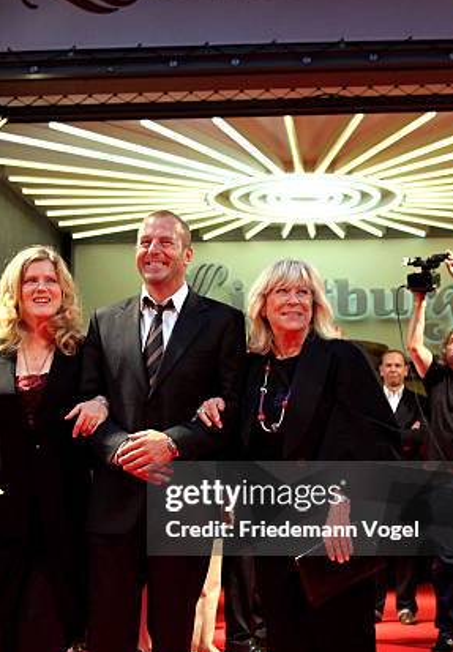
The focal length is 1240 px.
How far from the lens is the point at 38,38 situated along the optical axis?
27.0 feet

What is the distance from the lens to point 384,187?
11117 millimetres

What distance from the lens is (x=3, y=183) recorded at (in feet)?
39.7

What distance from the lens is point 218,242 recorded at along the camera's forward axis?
14457 millimetres

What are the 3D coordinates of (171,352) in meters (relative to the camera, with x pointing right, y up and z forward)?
(-0.15, -0.07, 3.43)

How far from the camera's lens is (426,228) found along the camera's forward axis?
46.9ft

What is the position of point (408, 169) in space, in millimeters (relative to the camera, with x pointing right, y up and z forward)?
(1534, 1321, 10527)

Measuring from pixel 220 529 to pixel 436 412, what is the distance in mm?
3201

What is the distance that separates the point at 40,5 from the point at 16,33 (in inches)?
9.7

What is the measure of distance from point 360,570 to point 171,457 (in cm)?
58

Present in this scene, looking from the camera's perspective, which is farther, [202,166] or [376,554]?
[202,166]

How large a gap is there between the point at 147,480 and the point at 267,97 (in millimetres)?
5905

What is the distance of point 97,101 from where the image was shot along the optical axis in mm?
8671

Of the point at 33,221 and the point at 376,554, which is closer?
the point at 376,554

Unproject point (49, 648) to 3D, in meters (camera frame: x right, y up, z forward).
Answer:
(-0.48, -0.87, 3.32)

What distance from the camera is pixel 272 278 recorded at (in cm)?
349

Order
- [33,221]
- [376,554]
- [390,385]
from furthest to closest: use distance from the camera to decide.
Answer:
1. [33,221]
2. [390,385]
3. [376,554]

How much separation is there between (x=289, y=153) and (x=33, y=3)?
8.77ft

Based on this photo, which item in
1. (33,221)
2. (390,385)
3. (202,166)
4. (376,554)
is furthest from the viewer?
(33,221)

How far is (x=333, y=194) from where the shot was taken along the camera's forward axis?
11328 mm

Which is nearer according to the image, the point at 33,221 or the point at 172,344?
the point at 172,344

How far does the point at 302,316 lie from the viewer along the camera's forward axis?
3450 mm

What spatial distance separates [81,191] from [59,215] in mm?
1714
